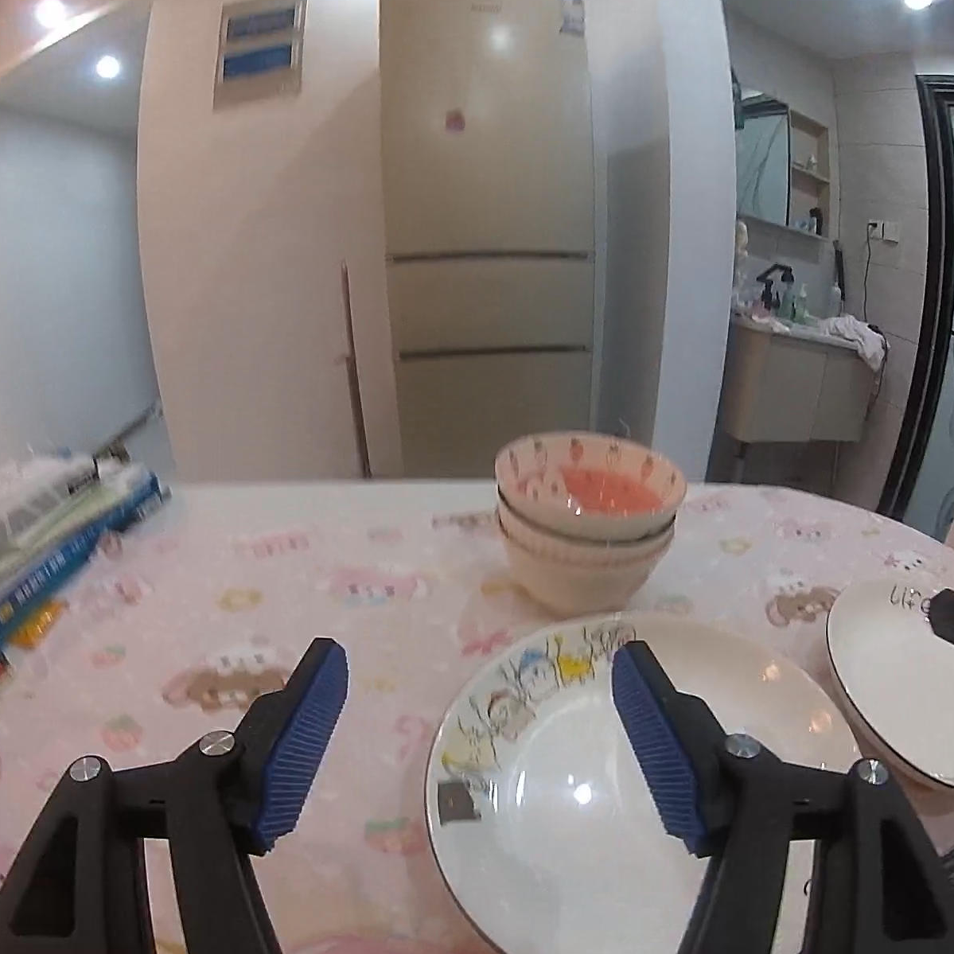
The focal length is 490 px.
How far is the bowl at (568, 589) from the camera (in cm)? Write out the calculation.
Actual size ≈ 8.6 cm
Opposite edges: (512, 570), (647, 580)
Size in pixels = √((647 − 512)² + (580 − 570)²) = 135 px
Depth = focal length × actual size ÷ size in pixels = 490 × 8.6 ÷ 135 = 31.2 cm
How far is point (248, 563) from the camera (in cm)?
38.1
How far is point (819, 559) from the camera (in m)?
0.371
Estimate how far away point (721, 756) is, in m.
0.069
